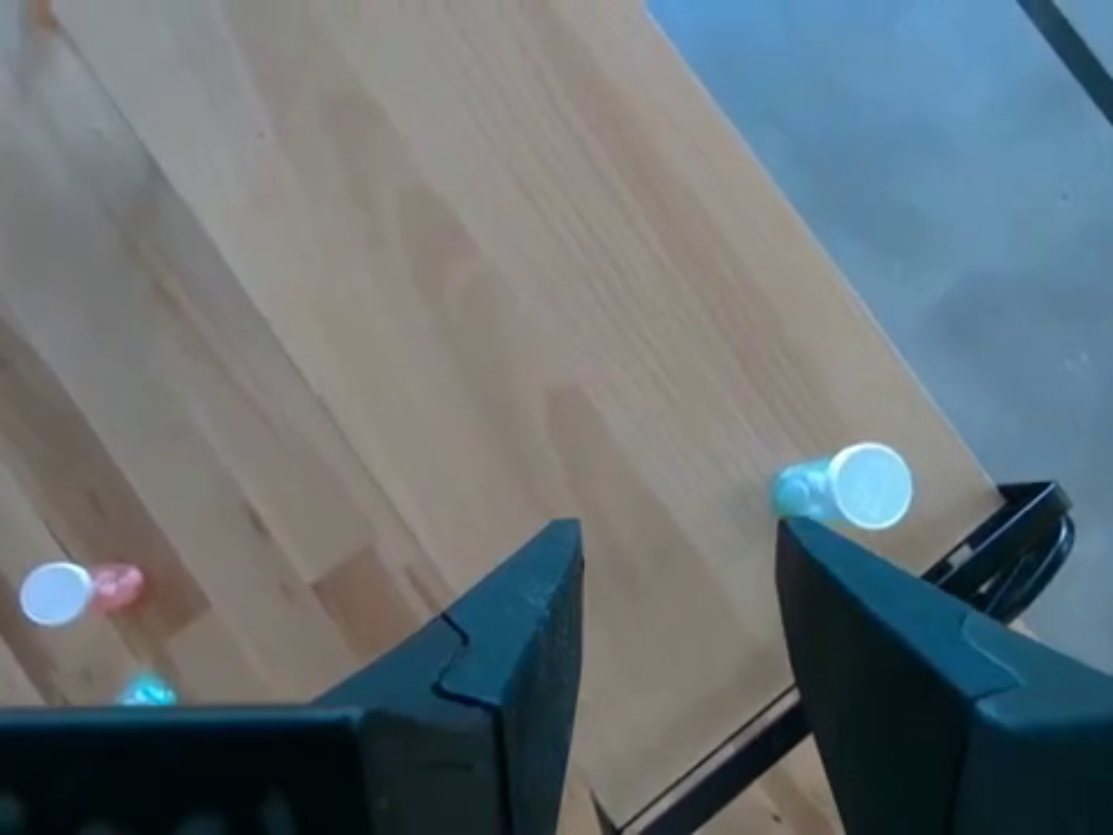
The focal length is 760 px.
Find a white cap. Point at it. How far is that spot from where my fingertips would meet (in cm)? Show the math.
Where the fingertips would meet: at (695, 549), depth ≈ 10.9 cm
White cap: at (56, 592), depth ≈ 31.9 cm
Forward = object depth - fingertip depth = 31.9 - 10.9 = 21.0 cm
Right of the fingertips ≈ -25.3 cm
Down from the fingertips ≈ 5.5 cm
Straight-line distance = √(forward² + right² + down²) = √(21.0² + (-25.3)² + 5.5²) = 33.3 cm
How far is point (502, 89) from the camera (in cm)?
29.6
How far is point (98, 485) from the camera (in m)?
0.39
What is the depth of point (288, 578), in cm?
39.7
